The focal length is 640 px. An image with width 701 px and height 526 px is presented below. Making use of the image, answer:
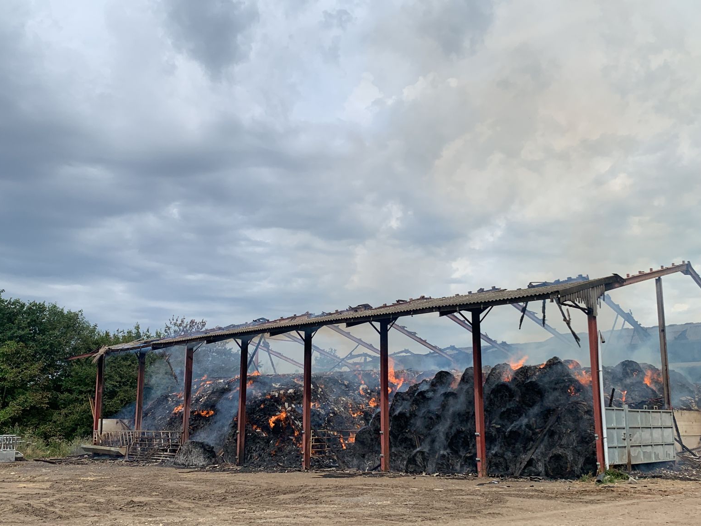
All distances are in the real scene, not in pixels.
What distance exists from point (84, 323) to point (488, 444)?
28570 mm

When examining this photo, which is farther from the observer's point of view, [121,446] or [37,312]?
[37,312]

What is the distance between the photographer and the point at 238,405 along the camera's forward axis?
26.7 m

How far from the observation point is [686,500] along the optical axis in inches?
479

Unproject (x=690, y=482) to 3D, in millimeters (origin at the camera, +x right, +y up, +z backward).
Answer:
(8412, -5432, -15617)

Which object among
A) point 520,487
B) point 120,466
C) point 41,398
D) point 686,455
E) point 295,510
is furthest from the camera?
point 41,398

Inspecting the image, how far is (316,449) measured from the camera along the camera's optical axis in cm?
2462

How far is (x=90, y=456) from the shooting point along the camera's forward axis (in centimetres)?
3101

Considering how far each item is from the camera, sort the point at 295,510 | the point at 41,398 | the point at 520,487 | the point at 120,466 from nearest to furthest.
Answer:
1. the point at 295,510
2. the point at 520,487
3. the point at 120,466
4. the point at 41,398

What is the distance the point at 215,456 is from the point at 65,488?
9.07 meters

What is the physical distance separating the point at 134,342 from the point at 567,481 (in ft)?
78.8

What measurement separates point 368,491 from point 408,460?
5.32 metres

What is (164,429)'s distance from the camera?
105 ft

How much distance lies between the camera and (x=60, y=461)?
28505 mm

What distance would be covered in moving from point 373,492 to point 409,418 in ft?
22.1

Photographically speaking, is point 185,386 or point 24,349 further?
point 24,349

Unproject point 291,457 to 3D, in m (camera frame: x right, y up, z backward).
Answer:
(-2.24, -7.46, -24.47)

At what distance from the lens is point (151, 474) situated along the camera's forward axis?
70.8 feet

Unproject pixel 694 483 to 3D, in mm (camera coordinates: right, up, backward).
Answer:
(8352, -5355, -15298)

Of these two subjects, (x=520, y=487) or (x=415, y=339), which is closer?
(x=520, y=487)

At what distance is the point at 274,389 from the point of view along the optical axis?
3009cm

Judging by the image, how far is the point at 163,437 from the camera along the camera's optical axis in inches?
1195

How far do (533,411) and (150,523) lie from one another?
12.0 m
